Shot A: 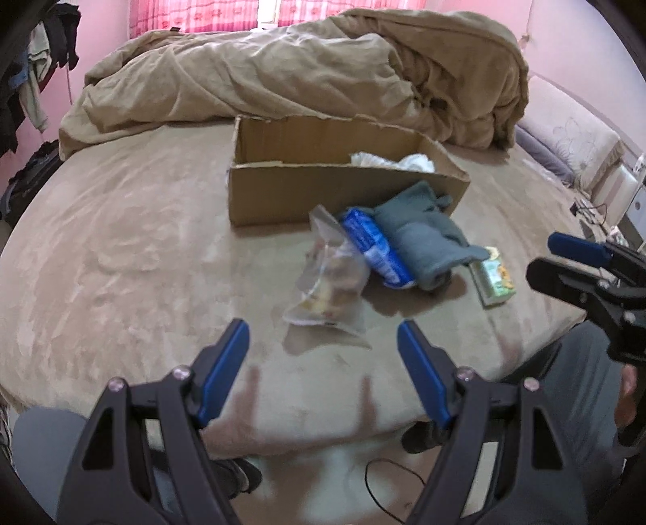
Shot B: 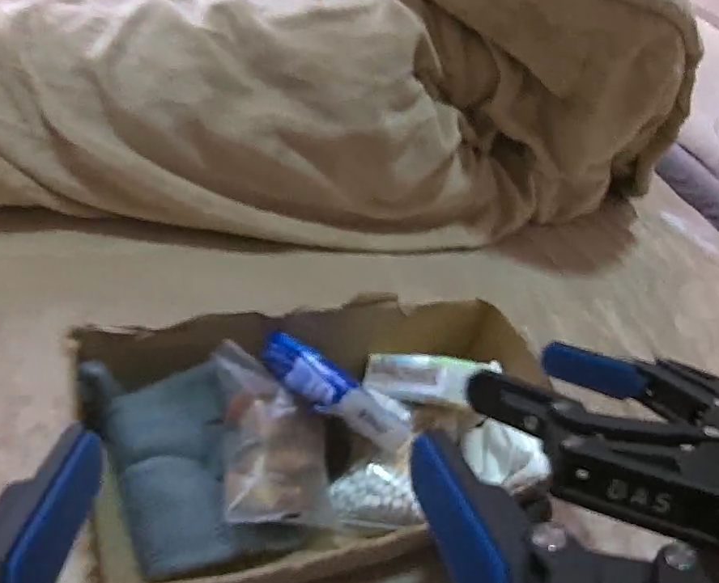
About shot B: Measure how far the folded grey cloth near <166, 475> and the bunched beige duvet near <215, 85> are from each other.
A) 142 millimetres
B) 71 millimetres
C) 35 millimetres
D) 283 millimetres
D) 283 millimetres
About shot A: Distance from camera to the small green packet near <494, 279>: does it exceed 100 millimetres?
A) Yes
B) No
A) Yes
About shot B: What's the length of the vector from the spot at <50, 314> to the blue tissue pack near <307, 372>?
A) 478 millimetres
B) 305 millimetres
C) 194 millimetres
C) 194 millimetres
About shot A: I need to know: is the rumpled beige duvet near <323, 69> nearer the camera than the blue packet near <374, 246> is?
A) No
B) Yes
A) No
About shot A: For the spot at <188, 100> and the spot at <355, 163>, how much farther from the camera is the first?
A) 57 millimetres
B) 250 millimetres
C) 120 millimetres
A) 57 millimetres
